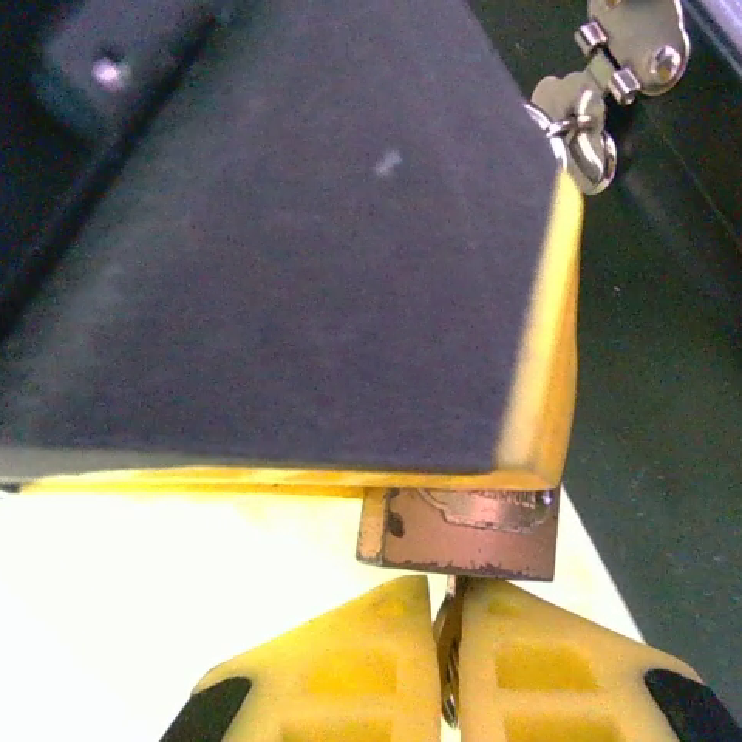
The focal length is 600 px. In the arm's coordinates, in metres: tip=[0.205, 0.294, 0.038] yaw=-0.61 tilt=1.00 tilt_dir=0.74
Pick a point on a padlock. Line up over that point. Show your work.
Padlock: at (461, 534)
Spot straight below the gripper: (447, 607)
Offset right in the image ≈ -0.006 m, ignoring height (the point only appears right of the landing spot because of the viewpoint)
Offset up in the image ≈ 0.005 m
Image right, in the arm's axes = (cos(yaw), sin(yaw)) = (cos(-0.61), sin(-0.61)) = (0.820, -0.573)
Image up, in the arm's axes = (-sin(yaw), cos(yaw)) = (0.573, 0.820)
Move = offset right × image right + offset up × image up = -0.006 × (0.820, -0.573) + 0.005 × (0.573, 0.820) = (-0.002, 0.008) m
Target = tip + move = (0.205, 0.294) + (-0.002, 0.008) = (0.203, 0.302) m
Length of the move = √((-0.002)² + 0.008²) = 0.008 m
Already lined up (within 0.02 m)? 0.008 < 0.02, so yes
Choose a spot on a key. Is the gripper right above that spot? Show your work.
Key: at (447, 667)
Spot straight below the gripper: (447, 607)
Offset right in the image ≈ -0.008 m
Offset up in the image ≈ -0.010 m
Image right, in the arm's axes = (cos(yaw), sin(yaw)) = (cos(-0.61), sin(-0.61)) = (0.820, -0.573)
Image up, in the arm's axes = (-sin(yaw), cos(yaw)) = (0.573, 0.820)
Move = offset right × image right + offset up × image up = -0.008 × (0.820, -0.573) + (-0.010) × (0.573, 0.820) = (-0.012, -0.004) m
Target = tip + move = (0.205, 0.294) + (-0.012, -0.004) = (0.193, 0.290) m
Length of the move = √((-0.012)² + (-0.004)²) = 0.013 m
Lined up (within 0.02 m)? 0.013 < 0.02, so yes
